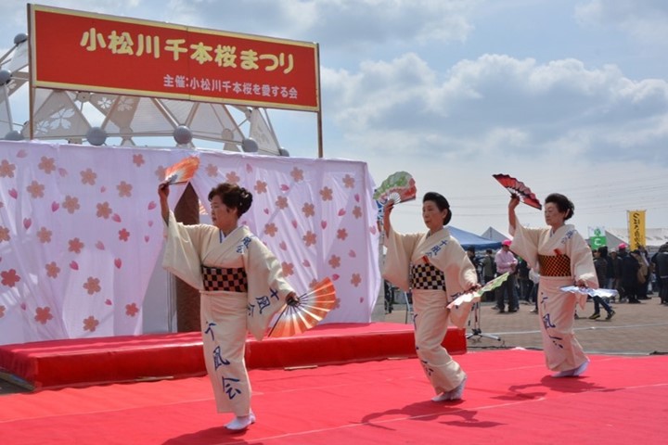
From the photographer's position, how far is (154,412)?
5492 millimetres

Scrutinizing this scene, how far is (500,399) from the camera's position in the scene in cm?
566

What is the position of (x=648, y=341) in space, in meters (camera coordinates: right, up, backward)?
(4.13, -1.56, -10.31)

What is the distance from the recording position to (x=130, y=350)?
712 centimetres

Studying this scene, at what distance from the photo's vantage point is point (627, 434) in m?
4.22

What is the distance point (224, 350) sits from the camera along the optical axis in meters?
4.72

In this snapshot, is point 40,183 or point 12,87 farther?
point 12,87

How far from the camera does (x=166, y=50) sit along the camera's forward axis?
927 centimetres

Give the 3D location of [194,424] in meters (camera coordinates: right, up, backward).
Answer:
(-0.89, -1.29, -5.02)

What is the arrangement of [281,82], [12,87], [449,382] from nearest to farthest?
[449,382], [281,82], [12,87]

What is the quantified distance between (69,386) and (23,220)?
7.40 feet

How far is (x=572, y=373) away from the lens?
666cm

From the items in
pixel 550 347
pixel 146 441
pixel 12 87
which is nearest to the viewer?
pixel 146 441

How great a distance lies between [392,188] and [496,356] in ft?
11.0

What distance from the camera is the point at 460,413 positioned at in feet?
16.7

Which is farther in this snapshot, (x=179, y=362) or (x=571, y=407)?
(x=179, y=362)

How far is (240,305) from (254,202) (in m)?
4.90

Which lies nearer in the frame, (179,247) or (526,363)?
(179,247)

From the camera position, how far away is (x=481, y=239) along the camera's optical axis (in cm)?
2205

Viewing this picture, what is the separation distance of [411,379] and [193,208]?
3.92 meters

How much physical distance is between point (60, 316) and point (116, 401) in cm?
258

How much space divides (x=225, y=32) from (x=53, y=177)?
9.04 ft

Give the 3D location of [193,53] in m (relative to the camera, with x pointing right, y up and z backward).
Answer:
(-1.69, 2.03, -9.44)
